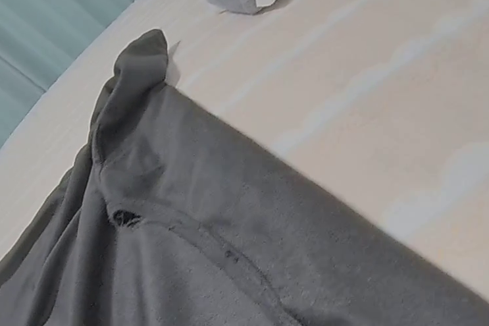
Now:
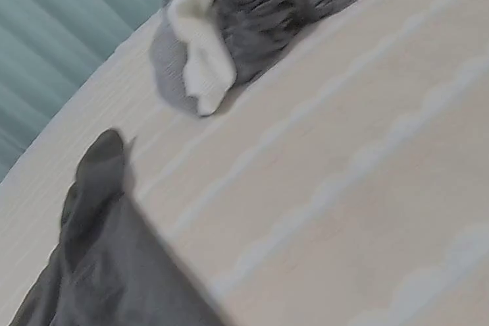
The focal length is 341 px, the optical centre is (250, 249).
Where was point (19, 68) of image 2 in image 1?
[49, 8]
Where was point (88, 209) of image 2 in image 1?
[127, 97]
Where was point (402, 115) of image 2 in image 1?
out of view
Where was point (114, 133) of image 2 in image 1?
[158, 33]
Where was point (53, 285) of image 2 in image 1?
[79, 182]
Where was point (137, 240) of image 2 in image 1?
[182, 118]
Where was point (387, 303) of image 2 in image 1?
out of view
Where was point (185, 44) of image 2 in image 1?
out of view
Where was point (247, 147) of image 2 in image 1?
[312, 28]
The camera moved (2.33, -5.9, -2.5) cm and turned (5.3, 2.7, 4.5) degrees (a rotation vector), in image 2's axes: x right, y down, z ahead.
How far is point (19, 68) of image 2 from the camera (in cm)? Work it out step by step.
In image 1: (49, 8)
Lens distortion: too large to triangulate
Estimated depth ≈ 121.4 cm
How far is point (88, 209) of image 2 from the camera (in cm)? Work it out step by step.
In image 1: (127, 97)
Lens distortion: too large to triangulate
Estimated depth ≈ 29.6 cm
